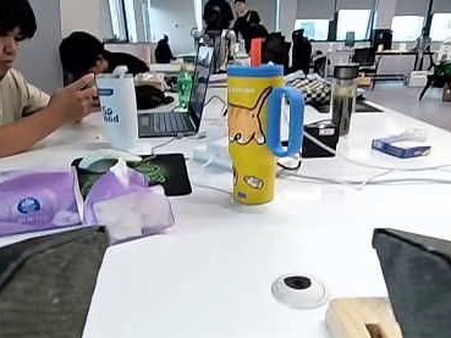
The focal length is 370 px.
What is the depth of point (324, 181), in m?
0.687
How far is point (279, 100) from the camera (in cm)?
51.2
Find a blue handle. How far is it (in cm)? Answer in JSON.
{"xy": [295, 97], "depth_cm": 49.1}
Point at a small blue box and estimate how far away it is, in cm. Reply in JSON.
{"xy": [392, 145], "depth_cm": 83.1}
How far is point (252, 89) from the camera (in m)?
0.514
